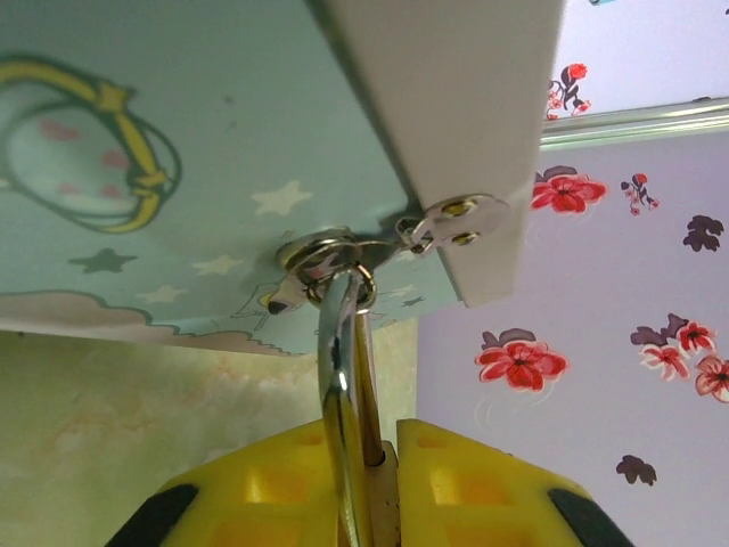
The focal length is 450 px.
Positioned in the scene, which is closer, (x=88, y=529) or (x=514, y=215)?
(x=514, y=215)

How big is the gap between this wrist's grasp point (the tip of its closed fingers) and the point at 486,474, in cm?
3.0

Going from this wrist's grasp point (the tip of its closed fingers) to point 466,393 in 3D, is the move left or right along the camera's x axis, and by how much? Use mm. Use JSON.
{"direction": "right", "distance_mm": 141}

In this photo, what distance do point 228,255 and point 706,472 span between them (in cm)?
66.4

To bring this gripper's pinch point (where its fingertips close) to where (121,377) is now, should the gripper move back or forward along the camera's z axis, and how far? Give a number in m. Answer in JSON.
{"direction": "forward", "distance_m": 0.031}

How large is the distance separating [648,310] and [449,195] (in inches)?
25.93

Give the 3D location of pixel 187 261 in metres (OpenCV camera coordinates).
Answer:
(-0.026, -0.002, 0.064)

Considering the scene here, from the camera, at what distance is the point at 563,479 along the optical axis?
6.7 centimetres

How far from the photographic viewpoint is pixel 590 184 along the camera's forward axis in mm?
687

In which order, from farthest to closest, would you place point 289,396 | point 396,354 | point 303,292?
point 396,354 > point 289,396 > point 303,292

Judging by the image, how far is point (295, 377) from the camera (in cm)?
23.5

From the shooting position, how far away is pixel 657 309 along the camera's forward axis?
1.963ft

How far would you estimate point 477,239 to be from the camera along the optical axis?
7.7 cm

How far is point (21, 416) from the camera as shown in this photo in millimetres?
99

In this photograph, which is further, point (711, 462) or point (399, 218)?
point (711, 462)

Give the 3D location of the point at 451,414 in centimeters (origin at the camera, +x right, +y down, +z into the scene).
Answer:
(12.0, 19.4, 61.6)

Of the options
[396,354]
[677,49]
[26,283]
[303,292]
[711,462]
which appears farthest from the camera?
[677,49]

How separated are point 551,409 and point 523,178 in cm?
60.4

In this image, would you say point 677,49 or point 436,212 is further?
point 677,49

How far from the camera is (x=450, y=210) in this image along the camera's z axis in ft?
0.211

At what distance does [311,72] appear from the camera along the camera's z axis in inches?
1.64

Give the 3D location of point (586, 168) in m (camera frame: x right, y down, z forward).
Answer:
(0.348, -0.165, 0.698)

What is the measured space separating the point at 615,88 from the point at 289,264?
73.3 centimetres

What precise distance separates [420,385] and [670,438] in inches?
12.30

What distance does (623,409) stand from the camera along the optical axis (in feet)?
1.856

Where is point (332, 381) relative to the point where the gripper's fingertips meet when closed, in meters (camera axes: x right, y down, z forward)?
(-0.006, -0.015, -0.033)

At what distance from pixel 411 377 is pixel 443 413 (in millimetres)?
115
